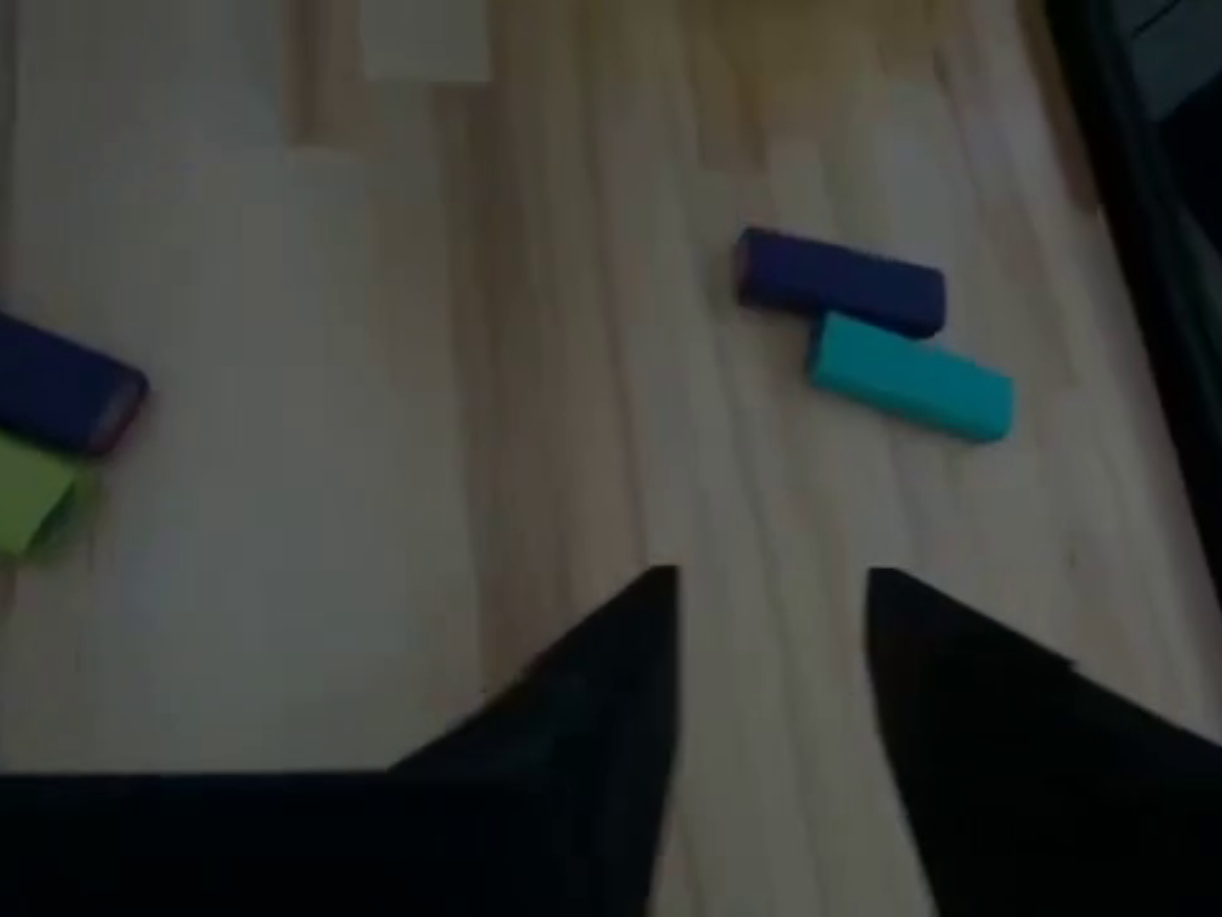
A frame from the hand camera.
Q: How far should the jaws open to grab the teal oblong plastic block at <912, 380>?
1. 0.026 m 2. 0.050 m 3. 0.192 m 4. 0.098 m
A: 1.
